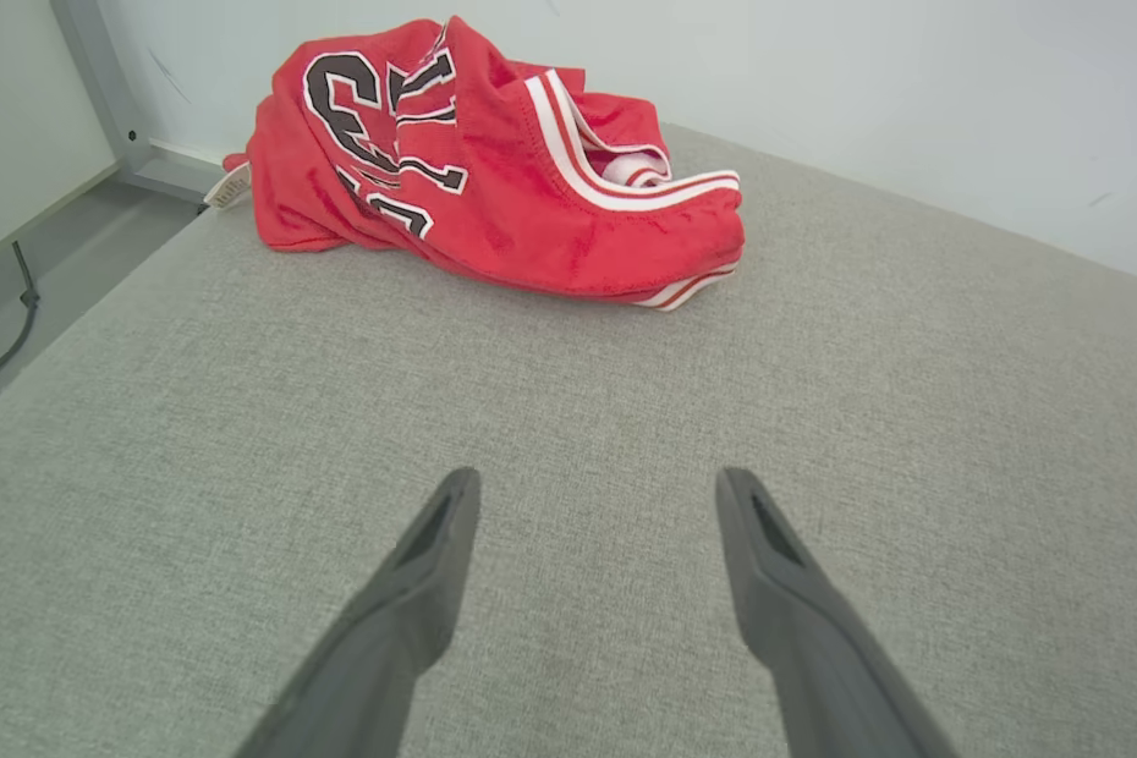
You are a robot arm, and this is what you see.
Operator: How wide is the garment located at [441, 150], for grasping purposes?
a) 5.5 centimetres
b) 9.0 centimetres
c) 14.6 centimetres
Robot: b) 9.0 centimetres
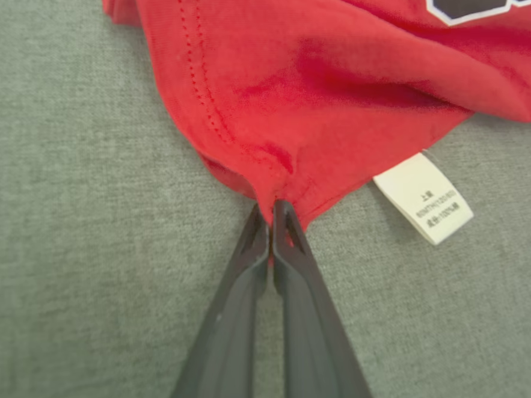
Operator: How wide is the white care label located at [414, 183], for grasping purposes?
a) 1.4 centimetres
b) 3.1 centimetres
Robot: b) 3.1 centimetres
